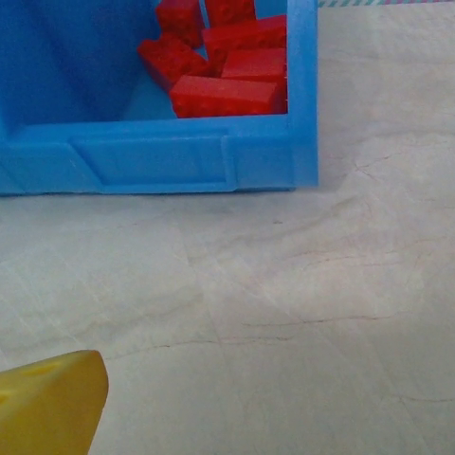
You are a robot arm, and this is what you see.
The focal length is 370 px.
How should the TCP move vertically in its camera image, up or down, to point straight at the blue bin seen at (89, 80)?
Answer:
Up
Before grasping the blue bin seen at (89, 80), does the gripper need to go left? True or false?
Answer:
True
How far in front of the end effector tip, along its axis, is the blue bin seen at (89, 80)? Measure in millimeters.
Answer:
Roughly 176 mm
